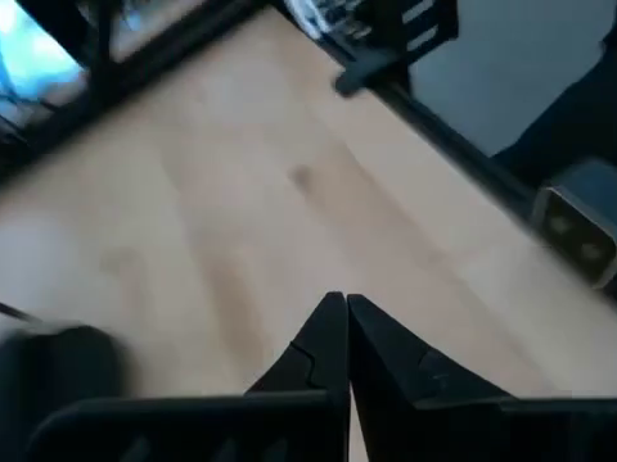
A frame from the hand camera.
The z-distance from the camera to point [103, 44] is 45.2 cm.
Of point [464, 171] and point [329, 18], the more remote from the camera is point [329, 18].
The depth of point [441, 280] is 23.3 cm.
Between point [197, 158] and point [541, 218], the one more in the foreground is point [541, 218].
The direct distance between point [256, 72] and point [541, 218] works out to 31.7 cm.
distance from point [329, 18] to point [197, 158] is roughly 19.1 cm
